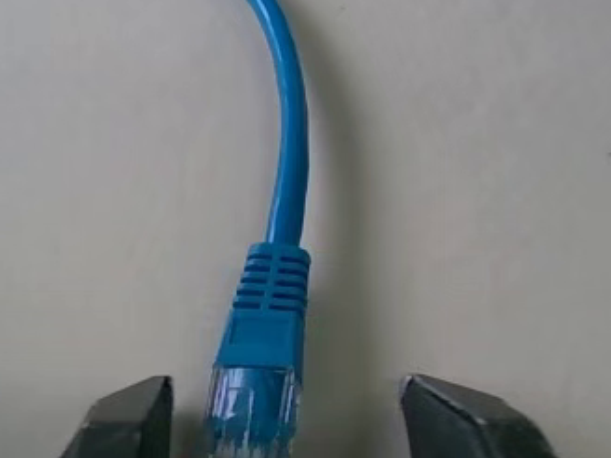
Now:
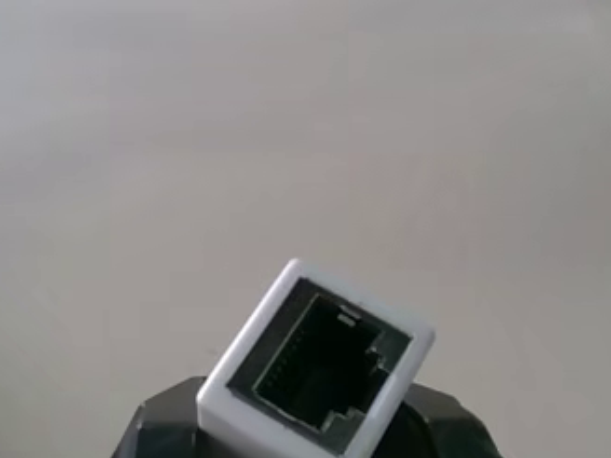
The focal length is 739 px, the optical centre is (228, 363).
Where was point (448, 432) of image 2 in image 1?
on the gripper
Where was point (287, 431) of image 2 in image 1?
moved
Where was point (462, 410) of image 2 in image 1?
on the gripper
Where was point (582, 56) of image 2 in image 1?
out of view
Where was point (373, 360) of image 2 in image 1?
moved
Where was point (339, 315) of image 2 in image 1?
moved
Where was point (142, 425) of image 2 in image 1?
on the gripper
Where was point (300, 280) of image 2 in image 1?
moved
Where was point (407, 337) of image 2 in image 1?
moved
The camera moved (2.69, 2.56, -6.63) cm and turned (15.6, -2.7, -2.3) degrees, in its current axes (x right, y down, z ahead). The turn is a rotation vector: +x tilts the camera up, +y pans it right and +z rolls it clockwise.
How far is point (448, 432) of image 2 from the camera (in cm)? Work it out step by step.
Match in image 1: it moves with the camera, so can't triangulate
Depth ≈ 7.8 cm
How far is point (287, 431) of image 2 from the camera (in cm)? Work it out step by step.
Match in image 1: it moved, so can't triangulate
Depth ≈ 7.6 cm
